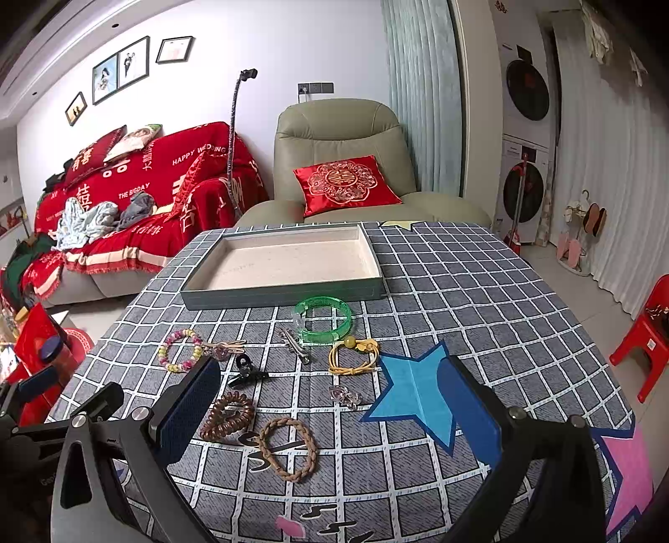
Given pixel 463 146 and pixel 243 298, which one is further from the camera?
pixel 463 146

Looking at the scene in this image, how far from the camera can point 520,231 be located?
162.4 cm

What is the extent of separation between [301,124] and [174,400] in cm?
148.0

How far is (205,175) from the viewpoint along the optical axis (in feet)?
3.456

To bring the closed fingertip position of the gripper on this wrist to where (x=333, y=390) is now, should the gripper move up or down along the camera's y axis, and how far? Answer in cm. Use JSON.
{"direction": "down", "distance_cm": 6.3}

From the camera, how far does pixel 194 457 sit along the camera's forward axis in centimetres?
16.7

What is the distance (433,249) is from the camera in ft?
1.552

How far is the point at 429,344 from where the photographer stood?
0.271 meters

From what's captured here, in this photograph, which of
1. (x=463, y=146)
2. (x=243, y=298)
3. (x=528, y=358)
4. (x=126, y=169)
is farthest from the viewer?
(x=126, y=169)

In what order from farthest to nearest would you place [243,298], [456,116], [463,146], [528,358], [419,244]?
[463,146]
[456,116]
[419,244]
[243,298]
[528,358]

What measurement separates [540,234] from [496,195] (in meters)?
1.051

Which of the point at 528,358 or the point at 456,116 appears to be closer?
the point at 528,358

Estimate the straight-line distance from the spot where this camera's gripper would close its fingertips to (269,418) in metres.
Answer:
0.128

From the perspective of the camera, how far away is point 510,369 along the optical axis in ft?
0.729

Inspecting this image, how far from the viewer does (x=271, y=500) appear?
0.462ft

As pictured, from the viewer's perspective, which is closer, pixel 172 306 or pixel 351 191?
pixel 172 306

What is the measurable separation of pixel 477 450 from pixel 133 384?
1.102 feet

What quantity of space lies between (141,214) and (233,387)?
61.20 inches

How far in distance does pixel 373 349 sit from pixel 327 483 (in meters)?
0.146

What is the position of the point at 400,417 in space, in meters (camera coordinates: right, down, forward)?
(0.064, 0.117, 0.200)

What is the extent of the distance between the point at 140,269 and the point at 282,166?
0.923 metres

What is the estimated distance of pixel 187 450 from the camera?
6.73 inches

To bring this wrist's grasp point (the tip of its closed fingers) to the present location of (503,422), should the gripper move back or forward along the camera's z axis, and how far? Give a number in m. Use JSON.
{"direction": "back", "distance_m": 0.073}

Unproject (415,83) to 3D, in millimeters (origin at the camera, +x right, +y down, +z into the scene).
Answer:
(503, -1152, 1065)

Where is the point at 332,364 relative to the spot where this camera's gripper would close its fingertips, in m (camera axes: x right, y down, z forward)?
(0.004, 0.046, 0.130)

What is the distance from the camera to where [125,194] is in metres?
1.339

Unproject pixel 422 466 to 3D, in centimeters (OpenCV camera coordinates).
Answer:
(7.6, 14.5, 15.8)
